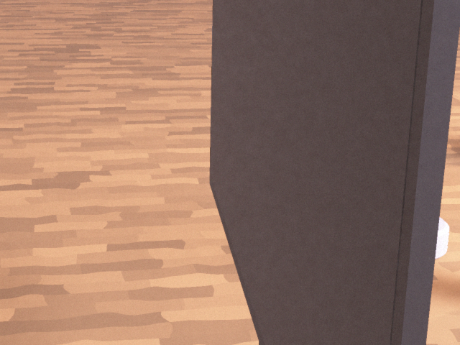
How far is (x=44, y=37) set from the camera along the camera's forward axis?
237.6cm

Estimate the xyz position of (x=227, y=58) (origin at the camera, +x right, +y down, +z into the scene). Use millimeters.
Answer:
(-2, -89, 682)

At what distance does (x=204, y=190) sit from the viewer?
1.22 metres

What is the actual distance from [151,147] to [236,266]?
78.0cm

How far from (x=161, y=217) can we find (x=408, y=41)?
0.88 metres

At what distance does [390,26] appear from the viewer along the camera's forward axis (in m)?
0.27

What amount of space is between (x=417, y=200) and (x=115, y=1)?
9.673 ft

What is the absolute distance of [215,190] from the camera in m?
0.78

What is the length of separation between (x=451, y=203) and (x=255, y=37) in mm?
726

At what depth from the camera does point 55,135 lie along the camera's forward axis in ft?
4.81

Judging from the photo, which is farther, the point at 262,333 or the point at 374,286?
the point at 262,333

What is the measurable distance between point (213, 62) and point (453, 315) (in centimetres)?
35.5

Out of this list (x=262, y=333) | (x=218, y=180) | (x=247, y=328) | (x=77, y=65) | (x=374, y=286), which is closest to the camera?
(x=374, y=286)

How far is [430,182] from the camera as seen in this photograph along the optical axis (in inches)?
10.01

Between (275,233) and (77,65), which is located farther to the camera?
(77,65)

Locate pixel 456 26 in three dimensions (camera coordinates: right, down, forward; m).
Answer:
(0.062, -0.040, 0.240)

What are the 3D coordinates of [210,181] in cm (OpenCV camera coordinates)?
(-1.8, 0.8, 82.6)

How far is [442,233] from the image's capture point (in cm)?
100.5

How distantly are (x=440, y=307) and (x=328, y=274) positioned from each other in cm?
57.3

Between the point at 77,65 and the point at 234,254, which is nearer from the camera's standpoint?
the point at 234,254

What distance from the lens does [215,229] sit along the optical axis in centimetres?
108.5

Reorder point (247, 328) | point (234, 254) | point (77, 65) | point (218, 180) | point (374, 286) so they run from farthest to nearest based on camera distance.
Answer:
1. point (77, 65)
2. point (247, 328)
3. point (218, 180)
4. point (234, 254)
5. point (374, 286)

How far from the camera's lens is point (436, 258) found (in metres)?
1.01
